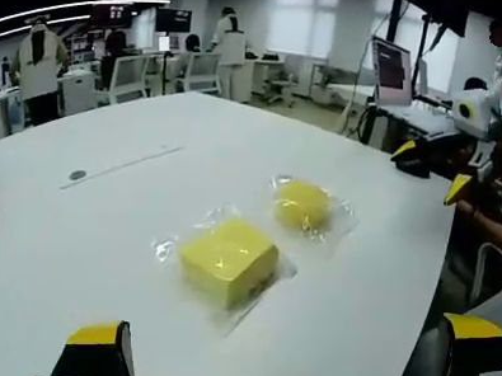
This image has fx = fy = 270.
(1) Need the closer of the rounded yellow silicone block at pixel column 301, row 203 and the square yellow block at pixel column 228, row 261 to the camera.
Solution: the square yellow block
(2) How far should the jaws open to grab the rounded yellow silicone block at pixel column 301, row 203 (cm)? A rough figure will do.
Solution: about 8cm
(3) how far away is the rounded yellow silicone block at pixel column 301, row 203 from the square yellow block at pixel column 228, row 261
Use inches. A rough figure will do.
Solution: about 6in
